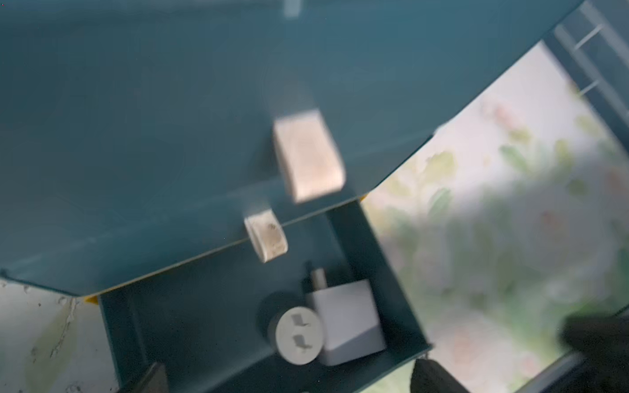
**Which one is closer up, the spot at (548, 363) or the spot at (281, 331)?**
the spot at (281, 331)

**Does the spot at (125, 252) lie beyond 18 cm of the camera?**
no

**From the spot at (441, 160), how far is the spot at (281, 331)?**
25.6 cm

**Could you work out the distance between the spot at (548, 363) and the spot at (187, 194)?**
37.1 cm

**The spot at (16, 260) is how far from the camera?**
8.3 cm

